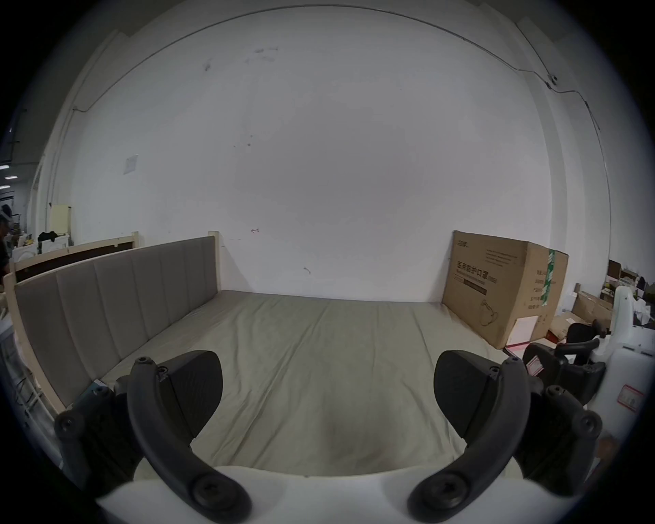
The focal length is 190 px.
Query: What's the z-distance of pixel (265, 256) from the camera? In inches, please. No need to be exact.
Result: 45in
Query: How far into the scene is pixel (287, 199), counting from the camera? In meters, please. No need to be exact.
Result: 1.07m
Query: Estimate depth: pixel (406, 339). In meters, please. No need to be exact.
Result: 0.74m
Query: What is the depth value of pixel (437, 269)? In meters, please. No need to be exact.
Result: 1.15m
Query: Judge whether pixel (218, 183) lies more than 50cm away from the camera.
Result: yes
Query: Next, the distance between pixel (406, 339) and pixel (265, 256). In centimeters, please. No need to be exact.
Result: 89cm
